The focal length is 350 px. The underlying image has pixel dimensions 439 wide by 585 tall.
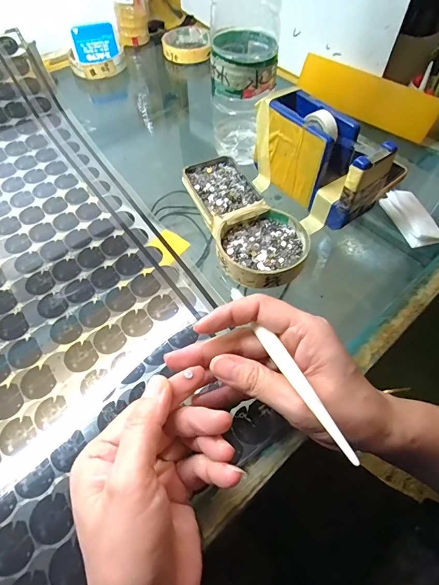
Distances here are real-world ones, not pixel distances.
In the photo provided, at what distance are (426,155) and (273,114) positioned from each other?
241 mm

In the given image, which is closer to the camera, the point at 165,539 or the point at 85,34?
the point at 165,539

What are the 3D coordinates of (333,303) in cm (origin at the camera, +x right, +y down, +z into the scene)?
(16.3, 1.6, 50.6)

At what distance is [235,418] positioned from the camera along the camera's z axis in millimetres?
249

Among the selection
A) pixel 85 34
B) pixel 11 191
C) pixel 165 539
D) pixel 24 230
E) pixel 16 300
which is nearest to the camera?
pixel 165 539

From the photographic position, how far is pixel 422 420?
221 mm

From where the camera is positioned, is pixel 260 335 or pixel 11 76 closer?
pixel 260 335

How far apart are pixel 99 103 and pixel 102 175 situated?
0.282 meters

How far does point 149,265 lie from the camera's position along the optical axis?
325mm

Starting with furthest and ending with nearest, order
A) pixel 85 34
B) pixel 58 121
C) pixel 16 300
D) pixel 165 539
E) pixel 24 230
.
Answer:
pixel 85 34, pixel 58 121, pixel 24 230, pixel 16 300, pixel 165 539

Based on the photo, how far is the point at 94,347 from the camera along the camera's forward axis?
0.278 metres

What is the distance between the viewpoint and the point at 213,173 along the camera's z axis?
38.9cm

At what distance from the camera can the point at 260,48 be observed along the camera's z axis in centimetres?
35.5

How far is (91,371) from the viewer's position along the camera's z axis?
26.7cm

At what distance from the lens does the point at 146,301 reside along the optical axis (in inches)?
11.92

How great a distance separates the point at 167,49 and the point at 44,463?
598mm

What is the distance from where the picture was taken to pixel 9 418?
0.819ft

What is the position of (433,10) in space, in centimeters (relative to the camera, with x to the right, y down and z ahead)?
(26.9, -35.5, 44.2)

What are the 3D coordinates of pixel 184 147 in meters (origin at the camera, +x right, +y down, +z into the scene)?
(-0.089, -0.364, 0.881)

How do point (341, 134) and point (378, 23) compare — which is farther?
point (378, 23)

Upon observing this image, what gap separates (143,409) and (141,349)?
9.2 cm

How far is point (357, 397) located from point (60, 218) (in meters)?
0.321

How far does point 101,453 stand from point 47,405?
3.43 inches
